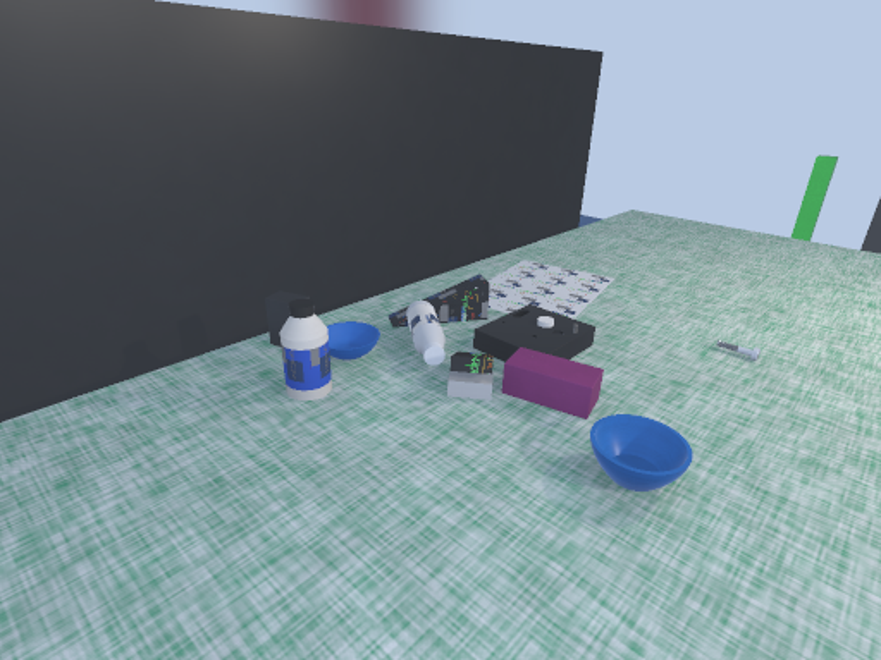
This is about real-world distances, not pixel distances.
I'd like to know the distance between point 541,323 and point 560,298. 21.5 centimeters.
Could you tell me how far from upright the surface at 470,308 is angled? 0 deg.
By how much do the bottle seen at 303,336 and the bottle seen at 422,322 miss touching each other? 12.7 centimeters.
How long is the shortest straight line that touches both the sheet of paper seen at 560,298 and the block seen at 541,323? 1.1 centimeters.
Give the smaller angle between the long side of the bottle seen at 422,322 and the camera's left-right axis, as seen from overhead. 80 deg.
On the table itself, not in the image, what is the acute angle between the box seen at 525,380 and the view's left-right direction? 30 deg.
